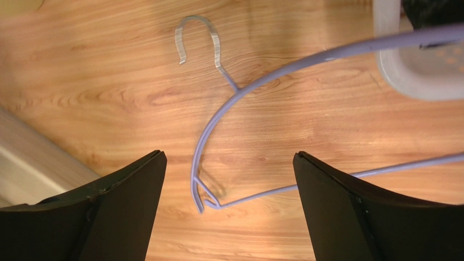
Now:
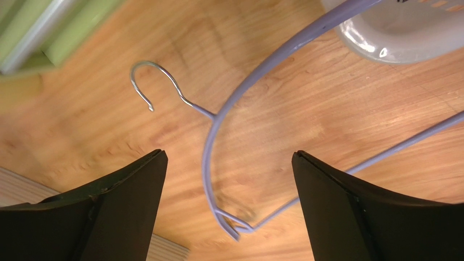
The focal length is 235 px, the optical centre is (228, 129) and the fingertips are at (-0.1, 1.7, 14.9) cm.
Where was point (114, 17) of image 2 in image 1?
out of view
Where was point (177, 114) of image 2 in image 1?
[185, 80]
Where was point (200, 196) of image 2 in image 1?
[179, 164]
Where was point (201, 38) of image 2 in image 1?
[233, 17]
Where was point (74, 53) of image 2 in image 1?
out of view
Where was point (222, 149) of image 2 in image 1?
[217, 126]
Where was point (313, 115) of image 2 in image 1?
[308, 119]
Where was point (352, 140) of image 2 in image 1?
[333, 149]
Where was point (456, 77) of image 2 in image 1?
[429, 121]
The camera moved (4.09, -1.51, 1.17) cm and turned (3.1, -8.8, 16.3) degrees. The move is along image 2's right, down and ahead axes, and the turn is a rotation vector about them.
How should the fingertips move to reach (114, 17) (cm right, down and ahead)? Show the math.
Match in image 1: out of view, so can't triangulate
Estimated depth ≈ 25.9 cm
Right of the camera ≈ -12.8 cm
Down from the camera ≈ -12.6 cm
Offset = (right, down, depth) − fingertips = (-12.8, -12.6, 25.9) − (-0.1, 1.7, 14.9) = (-12.7, -14.3, 11.0) cm
Between the fingers? no
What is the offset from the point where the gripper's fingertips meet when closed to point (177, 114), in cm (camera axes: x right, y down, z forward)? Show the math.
Match in image 1: (185, 80)
Lens distortion: small
Corrected for the turn = (185, 80) rotated by (-3.1, 8.8, -16.3) degrees = (211, 102)
Shift in x = 211 − 177 = 34 px
Pixels from centre = 211 − 228 = -17 px
Depth = (focal length × move right − pixels from centre × move ahead) ÷ shift = (235 × 4.09 − (-17) × 1.17) ÷ 34 = (961.15 − (-19.89)) ÷ 34 = 981.04 ÷ 34 = 28.9 cm
Right of the camera = (x − centre x) × depth ÷ focal length = (177 − 228) × 28.9 ÷ 235 = -6.3 cm
Down from the camera = (y − centre y) × depth ÷ focal length = (114 − 129) × 28.9 ÷ 235 = -1.8 cm
Offset = (right, down, depth) − fingertips = (-6.3, -1.8, 28.9) − (-0.1, 1.7, 14.9) = (-6.2, -3.5, 14.0) cm
Between the fingers? no
